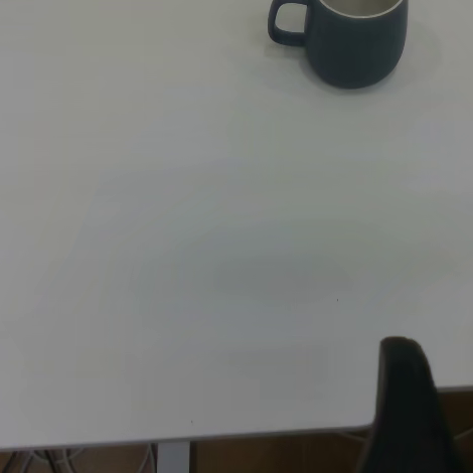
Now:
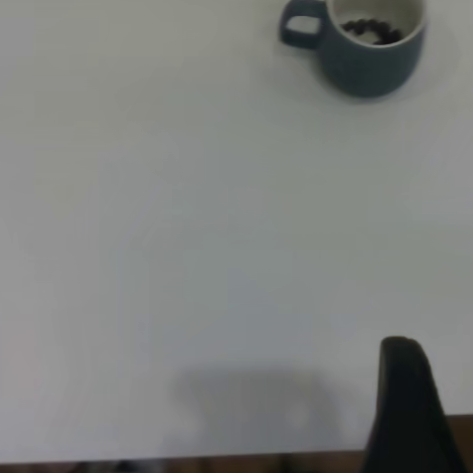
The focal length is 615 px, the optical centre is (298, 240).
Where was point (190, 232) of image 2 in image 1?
[182, 214]
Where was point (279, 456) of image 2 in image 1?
[279, 440]
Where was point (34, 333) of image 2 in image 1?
[14, 317]
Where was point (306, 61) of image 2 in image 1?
[295, 62]
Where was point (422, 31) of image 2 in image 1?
[405, 4]
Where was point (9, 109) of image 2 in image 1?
[6, 108]
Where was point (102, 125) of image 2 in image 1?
[96, 120]
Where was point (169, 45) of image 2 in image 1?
[164, 51]
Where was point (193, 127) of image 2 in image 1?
[186, 119]
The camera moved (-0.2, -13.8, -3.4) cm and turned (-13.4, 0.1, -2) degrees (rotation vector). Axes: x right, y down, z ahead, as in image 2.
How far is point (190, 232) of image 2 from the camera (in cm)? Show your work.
Same point in image 1: (182, 214)
Lens distortion: small
Corrected for the turn = (182, 214) rotated by (13.4, -0.1, 2) degrees = (180, 61)
Shift in y = 61 - 232 = -171 px
Pixels from centre = 61 - 240 = -179 px
Depth = (focal length * move down - pixels from centre * move ahead) / shift = (615 * (-13.8) - (-179) * (-3.4)) / (-171) = (-8487 - 608.6) / (-171) = -9095.6 / (-171) = 53.2 cm
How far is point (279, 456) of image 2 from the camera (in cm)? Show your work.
Same point in image 1: (279, 440)
Lens distortion: small
Corrected for the turn = (279, 440) rotated by (13.4, -0.1, 2) degrees = (275, 289)
Shift in y = 289 - 456 = -167 px
Pixels from centre = 289 - 240 = 49 px
Depth = (focal length * move down - pixels from centre * move ahead) / shift = (615 * (-13.8) - 49 * (-3.4)) / (-167) = (-8487 - (-166.6)) / (-167) = -8320.4 / (-167) = 49.8 cm
